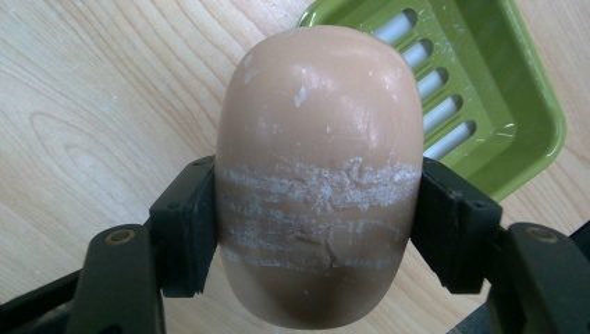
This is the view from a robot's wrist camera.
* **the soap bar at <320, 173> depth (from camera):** 7.1 cm.
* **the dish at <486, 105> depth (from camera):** 17.0 cm.
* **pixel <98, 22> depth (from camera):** 14.5 cm.
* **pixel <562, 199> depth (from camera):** 19.9 cm.
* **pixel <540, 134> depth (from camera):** 15.4 cm.
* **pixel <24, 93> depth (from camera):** 14.8 cm.
